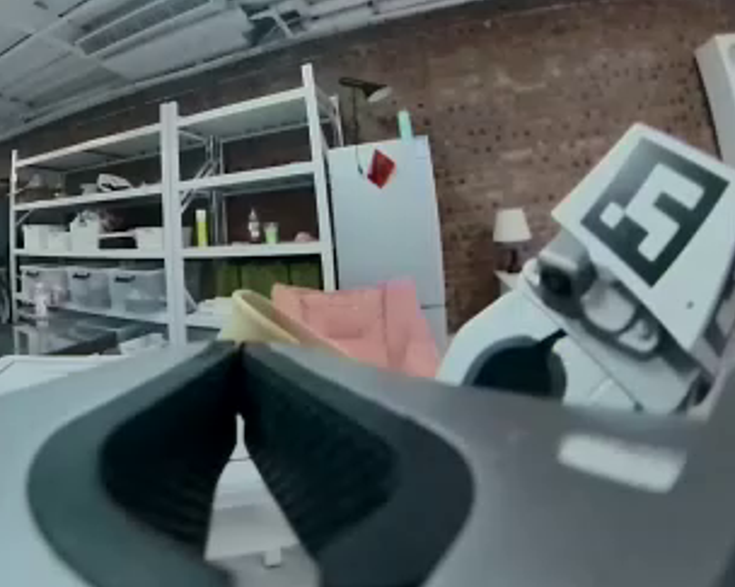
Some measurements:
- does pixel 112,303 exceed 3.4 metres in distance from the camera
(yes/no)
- no
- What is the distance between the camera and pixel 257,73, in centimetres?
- I'd estimate 247.5 centimetres.
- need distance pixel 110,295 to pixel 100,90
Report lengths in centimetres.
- roughly 230.7 centimetres
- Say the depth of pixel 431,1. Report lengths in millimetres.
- 2043 millimetres from the camera.
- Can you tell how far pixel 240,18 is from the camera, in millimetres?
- Estimated at 1915 millimetres.
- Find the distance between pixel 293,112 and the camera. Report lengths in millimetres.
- 2172 millimetres.
